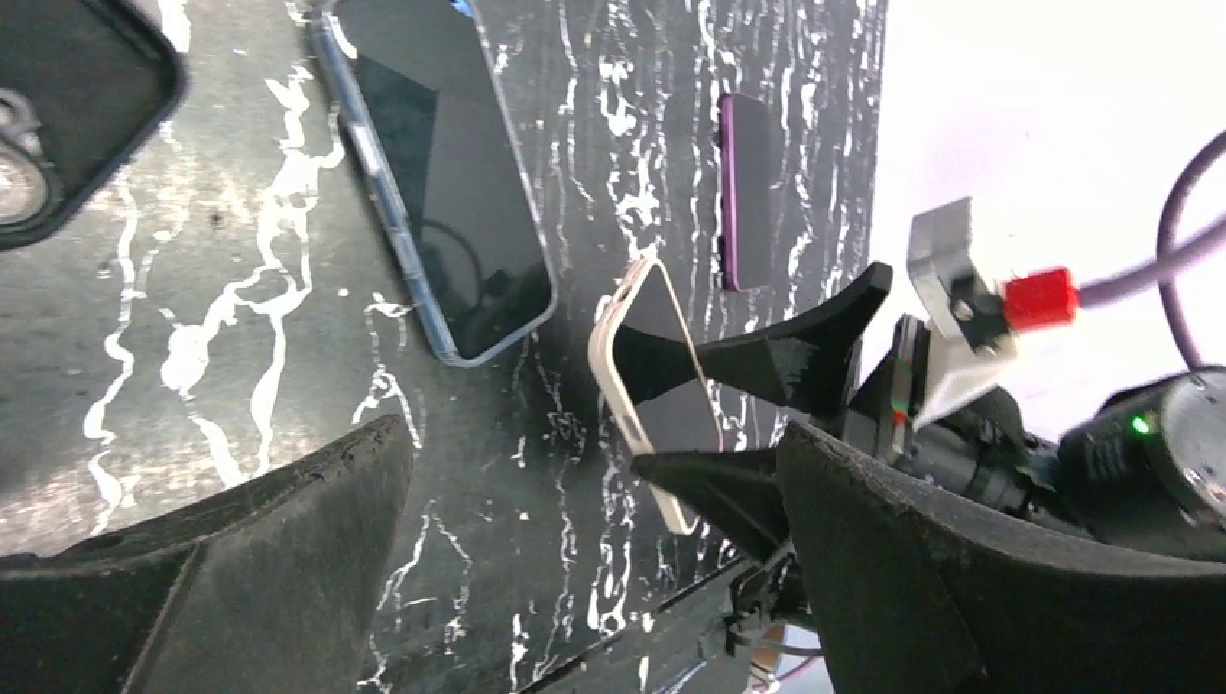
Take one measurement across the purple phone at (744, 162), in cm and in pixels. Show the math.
True size ~ 14.9 cm
Endpoints: (744, 94), (744, 289)
Size in the image = 289 - 94 = 195 px
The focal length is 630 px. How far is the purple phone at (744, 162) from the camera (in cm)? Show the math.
Distance from the camera = focal length * true size / size in the image = 630 * 14.9 / 195 = 48.1 cm
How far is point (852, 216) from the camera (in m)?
0.711
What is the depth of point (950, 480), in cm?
25.6
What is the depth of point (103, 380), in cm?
18.0
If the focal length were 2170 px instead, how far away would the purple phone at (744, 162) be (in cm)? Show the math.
Distance from the camera = focal length * true size / size in the image = 2170 * 14.9 / 195 = 165.8 cm
